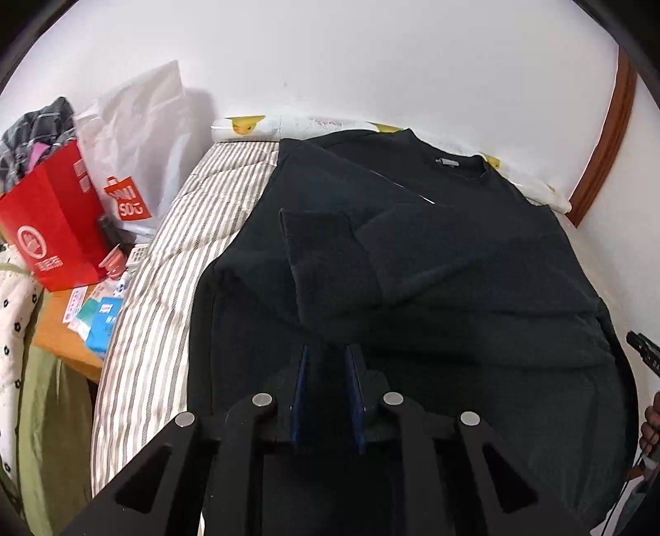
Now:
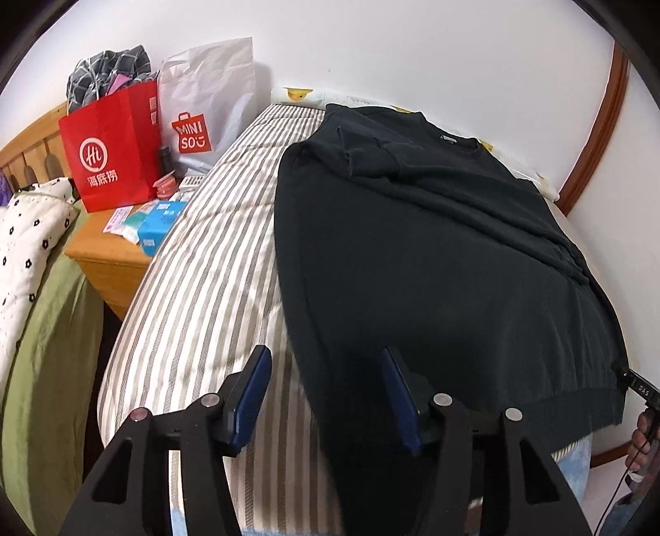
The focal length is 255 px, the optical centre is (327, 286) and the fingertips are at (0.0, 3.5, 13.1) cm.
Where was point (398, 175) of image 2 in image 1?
[381, 305]
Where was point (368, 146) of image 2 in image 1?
[332, 241]
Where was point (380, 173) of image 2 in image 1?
[352, 307]
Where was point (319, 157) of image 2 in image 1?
[251, 289]
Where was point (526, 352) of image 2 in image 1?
out of view
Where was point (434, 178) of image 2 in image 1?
[438, 289]
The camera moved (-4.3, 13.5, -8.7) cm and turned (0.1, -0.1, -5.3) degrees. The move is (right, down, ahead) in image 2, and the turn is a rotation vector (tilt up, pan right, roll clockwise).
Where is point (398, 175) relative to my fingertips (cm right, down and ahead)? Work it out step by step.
Match in image 1: (381, 305)
Lens distortion: too large to triangulate
Estimated depth ≈ 24.6 cm
Right of the camera ≈ 7.6 cm
Down from the camera ≈ -11.9 cm
Offset = (right, down, depth) − fingertips = (7.6, -11.9, 24.6) − (0.0, 3.5, 13.1) = (7.6, -15.4, 11.5) cm
Between the fingers? no
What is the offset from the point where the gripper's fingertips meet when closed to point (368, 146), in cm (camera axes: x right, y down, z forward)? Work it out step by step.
Match in image 1: (332, 241)
Lens distortion: too large to triangulate
Estimated depth ≈ 26.4 cm
Right of the camera ≈ 4.7 cm
Down from the camera ≈ -16.4 cm
Offset = (right, down, depth) − fingertips = (4.7, -16.4, 26.4) − (0.0, 3.5, 13.1) = (4.7, -19.9, 13.3) cm
Between the fingers? no
